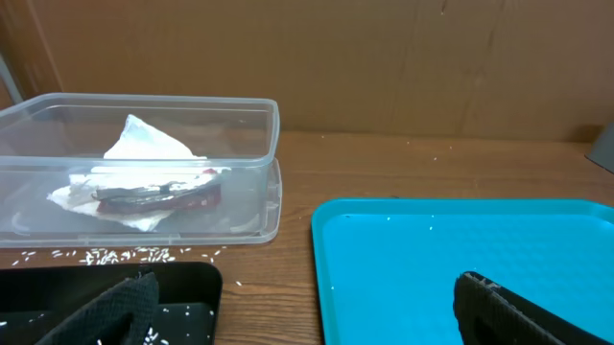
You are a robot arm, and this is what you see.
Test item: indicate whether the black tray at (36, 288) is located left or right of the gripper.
left
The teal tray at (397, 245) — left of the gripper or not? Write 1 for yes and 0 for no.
0
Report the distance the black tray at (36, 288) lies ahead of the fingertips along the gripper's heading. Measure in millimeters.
112 millimeters
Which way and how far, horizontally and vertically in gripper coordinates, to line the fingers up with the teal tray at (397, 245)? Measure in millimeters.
right: 100 millimeters; down: 155 millimeters
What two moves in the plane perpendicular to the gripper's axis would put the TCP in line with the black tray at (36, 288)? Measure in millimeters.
left: 220 millimeters; down: 122 millimeters
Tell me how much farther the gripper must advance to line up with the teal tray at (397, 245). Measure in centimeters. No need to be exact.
21 centimeters
